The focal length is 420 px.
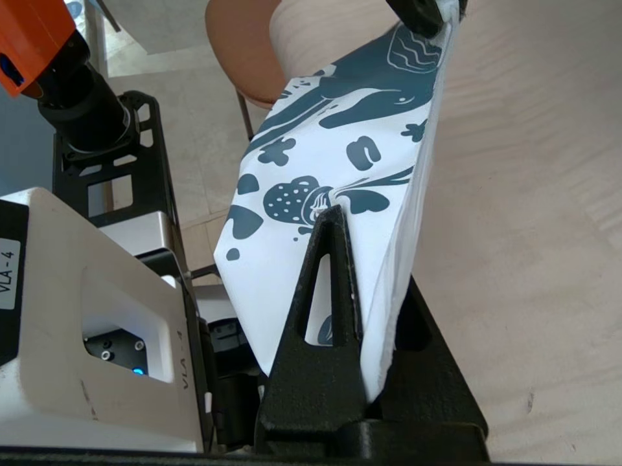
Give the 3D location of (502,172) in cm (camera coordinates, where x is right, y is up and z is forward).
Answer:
(13.0, 4.1, 28.2)

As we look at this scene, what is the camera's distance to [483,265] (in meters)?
0.26

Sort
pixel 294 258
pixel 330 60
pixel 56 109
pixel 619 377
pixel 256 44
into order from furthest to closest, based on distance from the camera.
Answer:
pixel 256 44, pixel 56 109, pixel 330 60, pixel 619 377, pixel 294 258

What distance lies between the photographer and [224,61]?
859mm

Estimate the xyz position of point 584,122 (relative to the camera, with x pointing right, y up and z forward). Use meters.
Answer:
(0.191, 0.077, 0.288)

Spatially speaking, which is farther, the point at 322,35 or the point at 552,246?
the point at 322,35

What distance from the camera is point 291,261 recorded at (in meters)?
0.12

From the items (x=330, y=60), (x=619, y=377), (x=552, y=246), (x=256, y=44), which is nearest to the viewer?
(x=619, y=377)

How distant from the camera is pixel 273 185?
142 millimetres

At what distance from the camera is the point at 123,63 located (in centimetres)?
168.2

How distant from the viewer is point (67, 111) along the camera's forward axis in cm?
49.7

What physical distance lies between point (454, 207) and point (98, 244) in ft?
0.85

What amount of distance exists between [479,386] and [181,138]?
4.531ft

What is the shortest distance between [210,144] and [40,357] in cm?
125.0

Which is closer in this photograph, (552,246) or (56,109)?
(552,246)

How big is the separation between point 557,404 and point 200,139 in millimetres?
1363

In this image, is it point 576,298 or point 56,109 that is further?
point 56,109

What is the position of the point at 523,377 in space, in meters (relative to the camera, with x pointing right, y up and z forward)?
(0.115, -0.079, 0.225)

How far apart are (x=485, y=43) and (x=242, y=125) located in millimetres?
1153

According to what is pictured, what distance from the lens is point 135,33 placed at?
5.756 ft

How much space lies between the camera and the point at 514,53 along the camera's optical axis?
32.7 centimetres

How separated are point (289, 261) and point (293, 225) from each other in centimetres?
1.3

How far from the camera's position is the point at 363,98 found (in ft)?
0.52
